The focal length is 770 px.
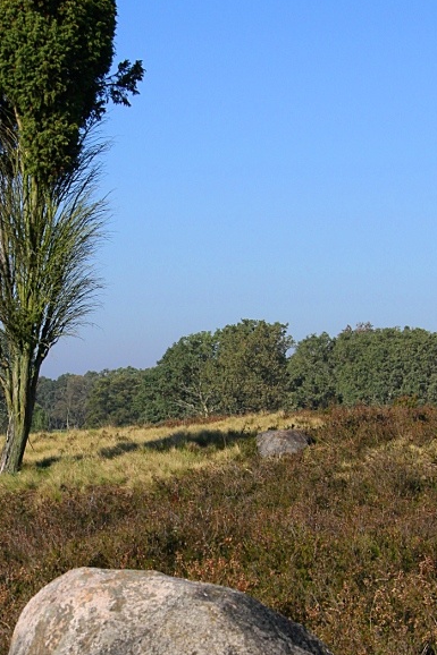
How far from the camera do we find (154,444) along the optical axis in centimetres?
2156

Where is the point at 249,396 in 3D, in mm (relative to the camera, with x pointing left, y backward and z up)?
(-2850, -71426, -6458)

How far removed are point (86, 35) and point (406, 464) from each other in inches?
456

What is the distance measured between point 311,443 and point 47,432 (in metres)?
13.4

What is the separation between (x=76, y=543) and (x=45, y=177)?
11743mm

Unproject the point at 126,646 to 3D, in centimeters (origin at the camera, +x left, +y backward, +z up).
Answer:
(50, -400, -173)

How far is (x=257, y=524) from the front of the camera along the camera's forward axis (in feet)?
29.9

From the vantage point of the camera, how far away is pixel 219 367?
74.4 meters

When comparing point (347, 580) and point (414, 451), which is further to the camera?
point (414, 451)

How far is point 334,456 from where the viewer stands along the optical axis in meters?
15.5

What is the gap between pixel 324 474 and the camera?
13313mm

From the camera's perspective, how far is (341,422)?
20145mm

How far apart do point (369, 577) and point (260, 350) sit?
65.1 meters

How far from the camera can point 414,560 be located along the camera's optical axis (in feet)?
25.3

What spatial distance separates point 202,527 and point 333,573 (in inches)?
87.1

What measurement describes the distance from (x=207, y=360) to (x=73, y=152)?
61.1 metres

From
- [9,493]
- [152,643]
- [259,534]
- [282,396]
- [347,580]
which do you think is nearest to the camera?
[152,643]

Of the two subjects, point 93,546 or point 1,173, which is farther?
point 1,173

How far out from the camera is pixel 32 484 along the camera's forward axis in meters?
16.2

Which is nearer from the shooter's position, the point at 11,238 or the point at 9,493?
the point at 9,493

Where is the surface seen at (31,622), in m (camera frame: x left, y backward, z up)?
(1.13, -4.46, -1.78)

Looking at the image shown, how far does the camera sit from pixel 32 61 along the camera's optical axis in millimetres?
17376

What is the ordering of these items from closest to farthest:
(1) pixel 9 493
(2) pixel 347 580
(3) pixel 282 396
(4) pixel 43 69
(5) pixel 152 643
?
(5) pixel 152 643
(2) pixel 347 580
(1) pixel 9 493
(4) pixel 43 69
(3) pixel 282 396
